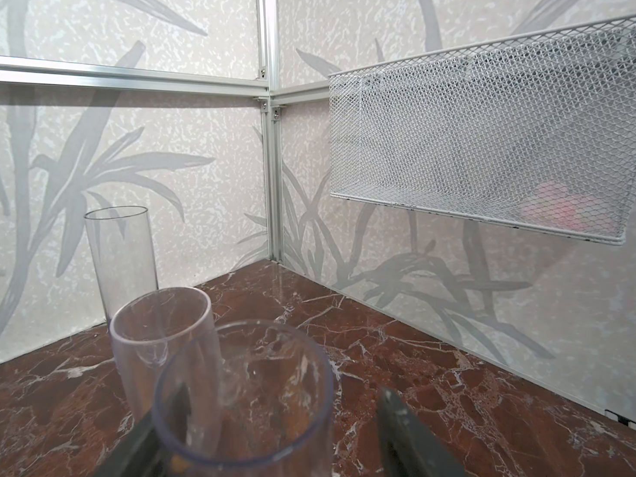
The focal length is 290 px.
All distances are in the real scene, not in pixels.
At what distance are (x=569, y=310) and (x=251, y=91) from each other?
66.0cm

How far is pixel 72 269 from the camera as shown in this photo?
0.460 m

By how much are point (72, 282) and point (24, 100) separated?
0.914ft

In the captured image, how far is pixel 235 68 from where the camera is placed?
624mm

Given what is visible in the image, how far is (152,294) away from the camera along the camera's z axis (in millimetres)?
170

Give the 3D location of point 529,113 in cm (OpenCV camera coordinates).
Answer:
(23.7, -13.4, 36.9)

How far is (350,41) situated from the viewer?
1.803ft

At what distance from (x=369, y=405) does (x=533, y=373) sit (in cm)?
29.1

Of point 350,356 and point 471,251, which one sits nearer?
point 350,356

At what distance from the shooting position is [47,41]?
0.383m

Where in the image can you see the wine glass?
[243,429]

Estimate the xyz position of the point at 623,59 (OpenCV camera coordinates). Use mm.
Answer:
(283, -158, 317)

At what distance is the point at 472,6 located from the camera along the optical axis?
1.414 feet

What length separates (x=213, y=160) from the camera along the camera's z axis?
24.77 inches

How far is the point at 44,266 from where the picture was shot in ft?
1.406

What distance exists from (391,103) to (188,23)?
414 mm

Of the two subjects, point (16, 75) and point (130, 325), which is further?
point (16, 75)

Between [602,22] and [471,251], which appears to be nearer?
[602,22]
